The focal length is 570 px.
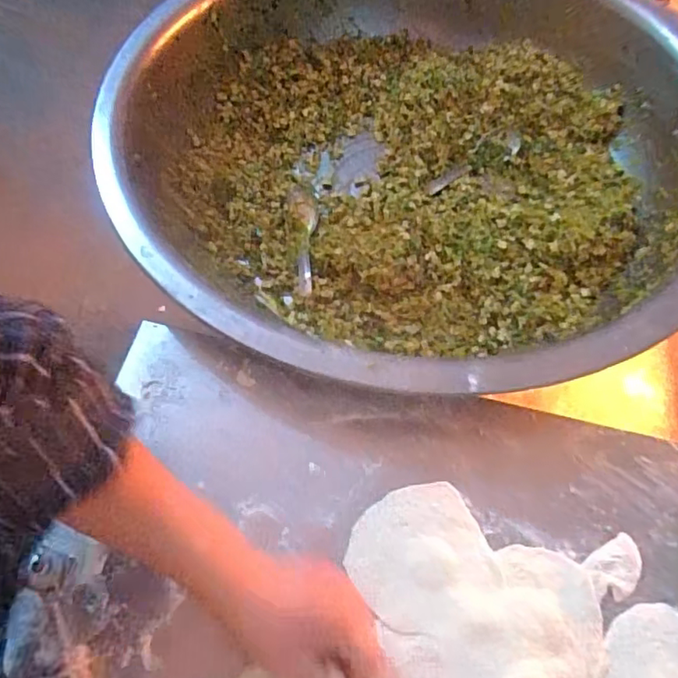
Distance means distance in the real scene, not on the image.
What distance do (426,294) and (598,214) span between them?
0.790 feet

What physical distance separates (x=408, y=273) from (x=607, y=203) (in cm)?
27.1

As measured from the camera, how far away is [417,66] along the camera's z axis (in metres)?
0.866

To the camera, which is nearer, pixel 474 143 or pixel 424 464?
pixel 424 464

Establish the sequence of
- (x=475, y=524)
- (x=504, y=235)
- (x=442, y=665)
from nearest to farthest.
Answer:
(x=442, y=665) < (x=475, y=524) < (x=504, y=235)

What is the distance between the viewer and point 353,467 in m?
0.500

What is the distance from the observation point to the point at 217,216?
0.754m

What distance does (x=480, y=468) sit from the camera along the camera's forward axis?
505 millimetres

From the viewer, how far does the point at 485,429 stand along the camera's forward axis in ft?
1.709

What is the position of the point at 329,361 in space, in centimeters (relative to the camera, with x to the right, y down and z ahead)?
(-0.9, 1.6, 48.3)

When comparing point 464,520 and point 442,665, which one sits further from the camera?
point 464,520

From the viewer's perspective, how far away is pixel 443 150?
0.805 meters

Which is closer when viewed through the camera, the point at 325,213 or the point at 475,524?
the point at 475,524

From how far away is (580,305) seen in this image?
686 mm

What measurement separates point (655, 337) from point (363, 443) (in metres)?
0.268

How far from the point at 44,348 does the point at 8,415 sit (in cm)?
4.3

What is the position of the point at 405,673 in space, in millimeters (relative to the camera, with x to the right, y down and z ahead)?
(44, 228, 433)

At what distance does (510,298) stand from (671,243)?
7.13 inches

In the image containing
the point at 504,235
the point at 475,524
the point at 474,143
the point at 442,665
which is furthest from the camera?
the point at 474,143

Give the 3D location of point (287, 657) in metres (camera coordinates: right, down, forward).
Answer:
(-0.034, 0.196, 0.384)

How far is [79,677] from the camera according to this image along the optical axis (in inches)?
15.98

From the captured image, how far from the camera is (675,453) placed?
1.729 feet

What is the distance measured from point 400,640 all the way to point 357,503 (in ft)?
0.319
